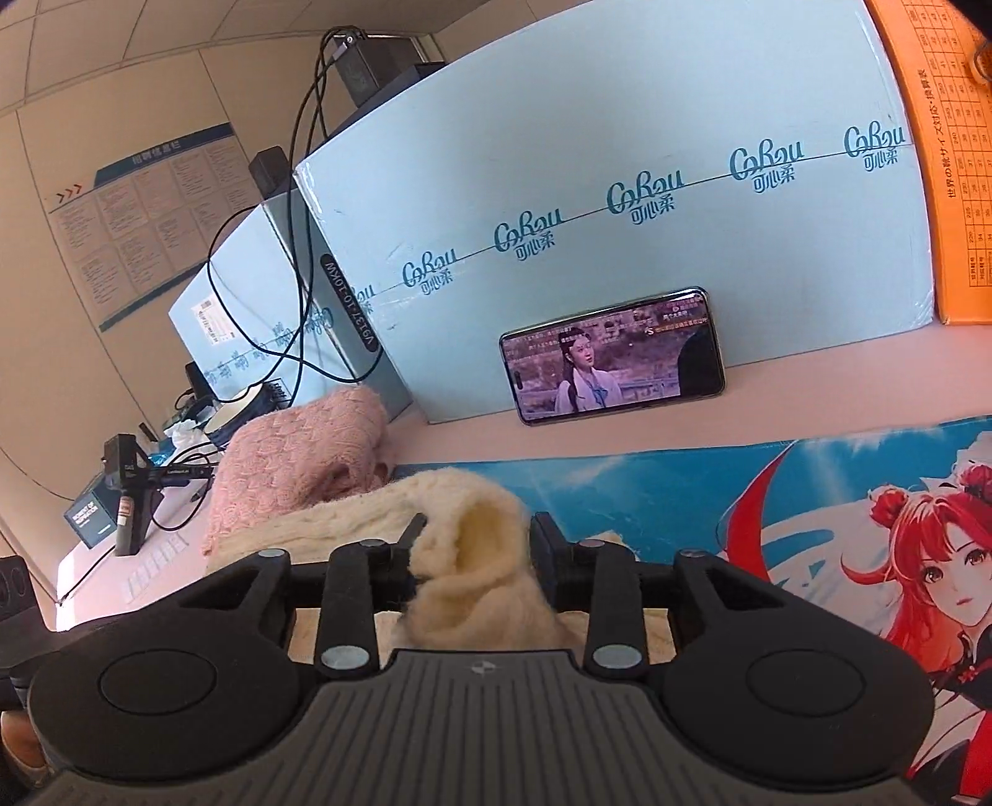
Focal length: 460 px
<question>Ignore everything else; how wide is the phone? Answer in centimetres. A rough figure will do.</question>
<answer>7</answer>
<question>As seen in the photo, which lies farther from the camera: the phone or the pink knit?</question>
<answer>pink knit</answer>
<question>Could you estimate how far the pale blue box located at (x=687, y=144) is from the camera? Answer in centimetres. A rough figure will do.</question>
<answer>23</answer>
